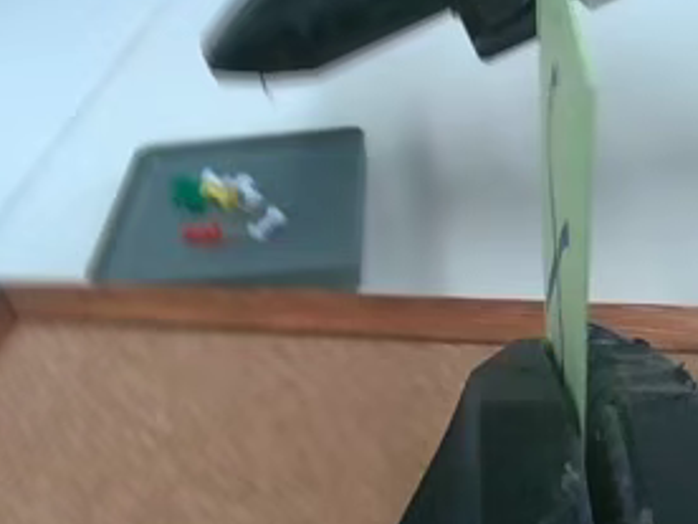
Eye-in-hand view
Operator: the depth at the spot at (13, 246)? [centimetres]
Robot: 38.1 centimetres
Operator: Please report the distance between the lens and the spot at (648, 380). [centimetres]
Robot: 7.6 centimetres
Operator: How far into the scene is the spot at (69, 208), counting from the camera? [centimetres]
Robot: 39.7 centimetres
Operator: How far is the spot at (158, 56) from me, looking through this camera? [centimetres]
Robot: 50.3 centimetres
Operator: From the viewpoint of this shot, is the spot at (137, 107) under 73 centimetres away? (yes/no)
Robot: yes
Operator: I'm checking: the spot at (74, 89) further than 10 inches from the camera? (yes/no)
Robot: yes
